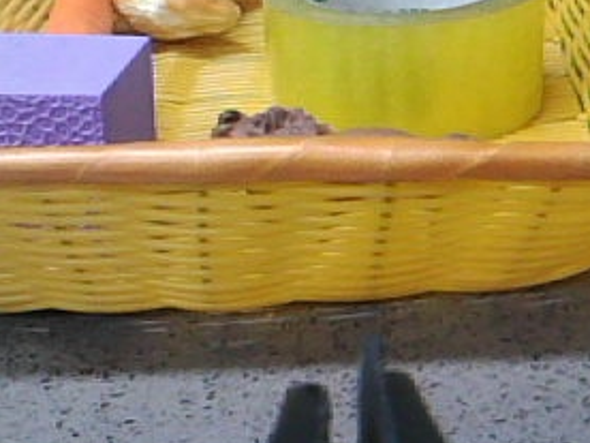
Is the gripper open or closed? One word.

Closed

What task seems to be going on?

Picking items from a basket

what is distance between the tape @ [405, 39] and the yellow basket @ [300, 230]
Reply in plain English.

They're about 0.122 m apart.

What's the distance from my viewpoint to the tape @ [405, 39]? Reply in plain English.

Close to 0.362 m.

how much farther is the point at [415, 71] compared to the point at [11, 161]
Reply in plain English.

That's about 0.121 m.

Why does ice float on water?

Ice floats because it is less dense than liquid water.

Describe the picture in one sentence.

A dark gripper points toward a yellow woven basket on a speckled gray surface, holding a purple block, a roll of yellowish tape and a few other items.

